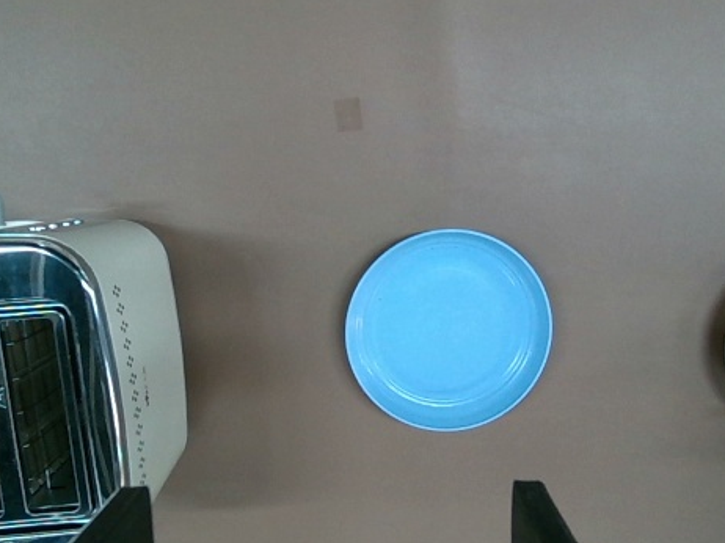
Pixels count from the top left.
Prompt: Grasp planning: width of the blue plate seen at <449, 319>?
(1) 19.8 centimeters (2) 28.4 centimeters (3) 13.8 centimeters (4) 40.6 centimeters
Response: 1

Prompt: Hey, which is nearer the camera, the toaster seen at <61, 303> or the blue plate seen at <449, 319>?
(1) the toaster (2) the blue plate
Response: 1

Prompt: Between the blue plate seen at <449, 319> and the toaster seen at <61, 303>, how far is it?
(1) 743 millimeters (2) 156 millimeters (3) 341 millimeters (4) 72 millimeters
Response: 3

